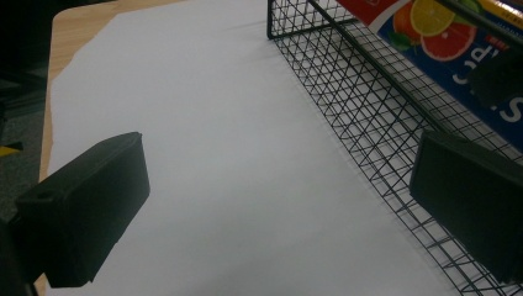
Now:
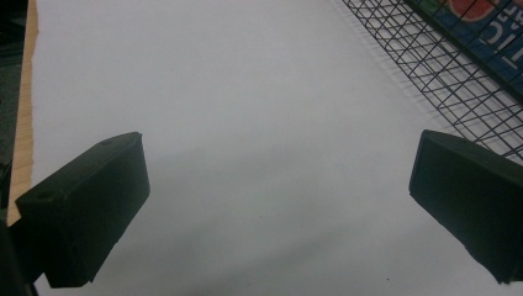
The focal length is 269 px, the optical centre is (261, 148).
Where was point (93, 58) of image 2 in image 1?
hidden
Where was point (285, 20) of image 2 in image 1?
[248, 104]
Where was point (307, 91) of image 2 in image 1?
[262, 173]
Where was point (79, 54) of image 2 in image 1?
hidden
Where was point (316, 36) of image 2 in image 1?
[273, 117]
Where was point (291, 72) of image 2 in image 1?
[250, 155]
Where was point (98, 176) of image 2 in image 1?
on the gripper
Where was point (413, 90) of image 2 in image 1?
[353, 163]
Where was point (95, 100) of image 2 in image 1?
hidden
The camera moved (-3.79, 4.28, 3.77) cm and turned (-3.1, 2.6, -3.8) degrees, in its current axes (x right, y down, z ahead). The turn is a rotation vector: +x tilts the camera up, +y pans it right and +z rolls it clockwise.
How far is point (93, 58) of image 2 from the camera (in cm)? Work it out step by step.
Same point in image 1: hidden, so can't triangulate
Depth by eye ≈ 16.6 cm
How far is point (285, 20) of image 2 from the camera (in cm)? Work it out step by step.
Same point in image 1: (248, 104)
Lens distortion: small
Without the rotation = (248, 104) rotated by (3.1, -2.6, 3.8) degrees = (239, 88)
Disparity in y = 88 - 20 = 68 px
Pixels from centre = 88 - 148 = -60 px
Depth = (focal length × move down - pixels from centre × move ahead) / disparity = (269 × 4.28 - (-60) × 3.77) / 68 = (1151.32 - (-226.2)) / 68 = 1377.52 / 68 = 20.3 cm
